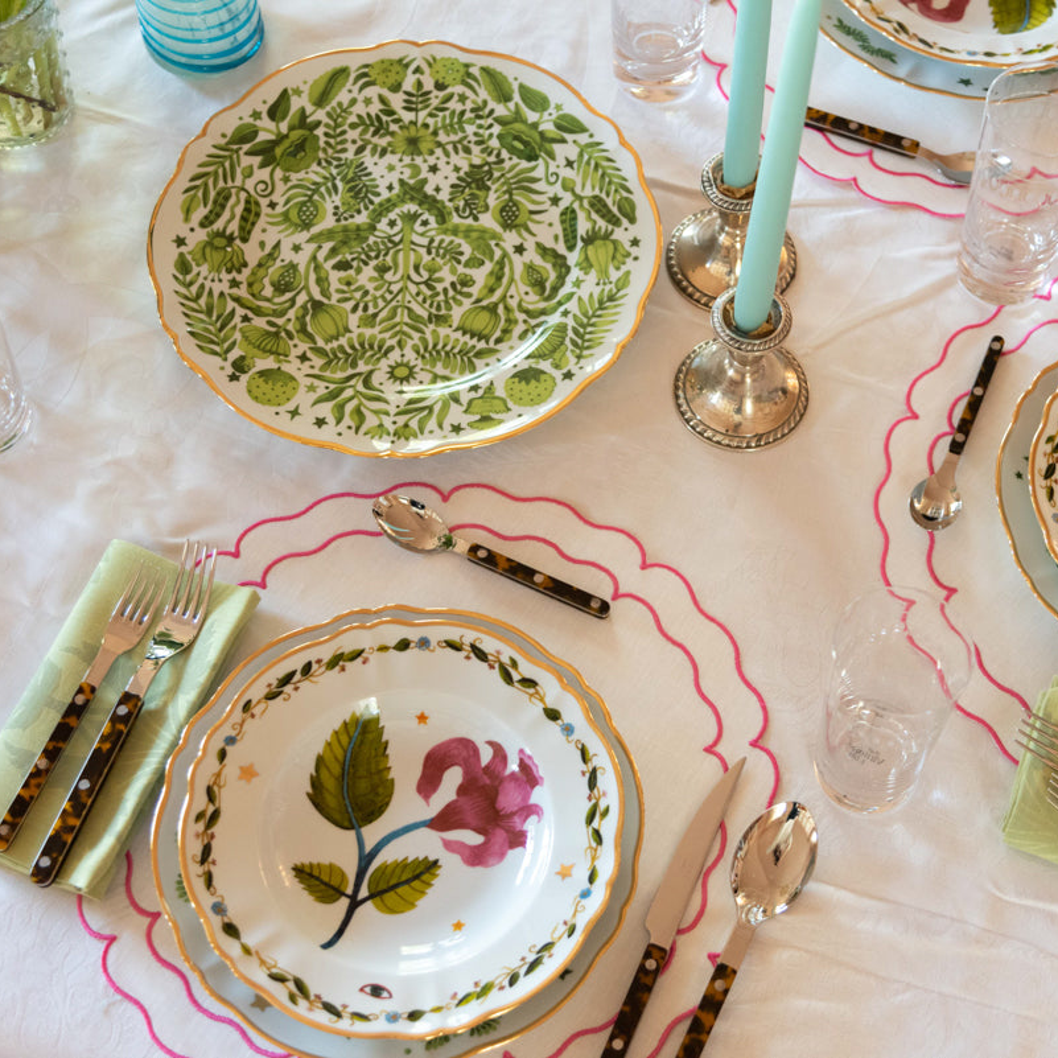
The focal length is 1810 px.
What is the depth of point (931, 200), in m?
1.091
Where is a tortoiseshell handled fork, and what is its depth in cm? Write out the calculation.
Location: (132, 702)
Edges: (37, 882), (211, 550)
Apparent size = sqrt((211 - 37)^2 + (882 - 550)^2) = 375 px
Real size ≈ 19.4 cm
Distance = focal length * real size / apparent size = 1810 * 19.4 / 375 = 93.6 cm
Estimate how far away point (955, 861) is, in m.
0.916
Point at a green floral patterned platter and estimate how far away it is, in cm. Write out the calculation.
Location: (404, 251)
Edges: (152, 270), (657, 227)
Apparent size = sqrt((657 - 152)^2 + (270 - 227)^2) = 507 px
Real size ≈ 29.6 cm
Distance = focal length * real size / apparent size = 1810 * 29.6 / 507 = 105.7 cm
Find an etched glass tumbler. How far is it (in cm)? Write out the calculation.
Location: (888, 696)
Edges: (855, 810), (918, 589)
Apparent size = sqrt((918 - 855)^2 + (810 - 589)^2) = 230 px
Real size ≈ 11.8 cm
Distance = focal length * real size / apparent size = 1810 * 11.8 / 230 = 92.9 cm
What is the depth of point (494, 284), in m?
1.056
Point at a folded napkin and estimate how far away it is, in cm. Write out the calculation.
Location: (135, 749)
Edges: (8, 867), (214, 585)
Apparent size = sqrt((214 - 8)^2 + (867 - 585)^2) = 349 px
Real size ≈ 17.8 cm
Distance = focal length * real size / apparent size = 1810 * 17.8 / 349 = 92.3 cm
